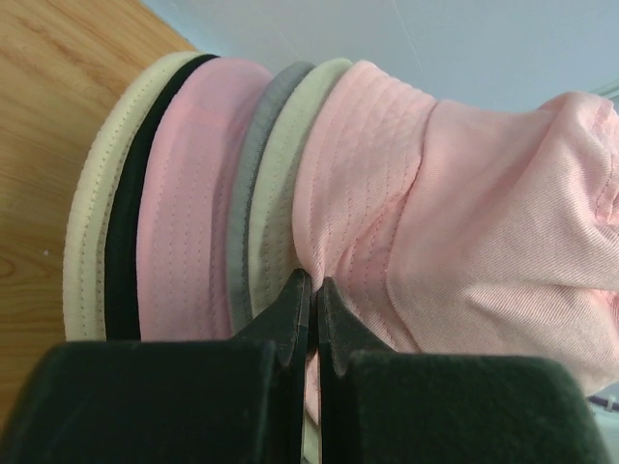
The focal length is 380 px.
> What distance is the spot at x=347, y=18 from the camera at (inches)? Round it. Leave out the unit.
20
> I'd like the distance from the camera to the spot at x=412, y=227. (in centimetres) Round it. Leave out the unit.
14
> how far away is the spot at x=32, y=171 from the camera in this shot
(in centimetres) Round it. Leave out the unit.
24
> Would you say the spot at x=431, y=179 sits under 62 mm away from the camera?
no
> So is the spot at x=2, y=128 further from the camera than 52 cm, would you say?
no
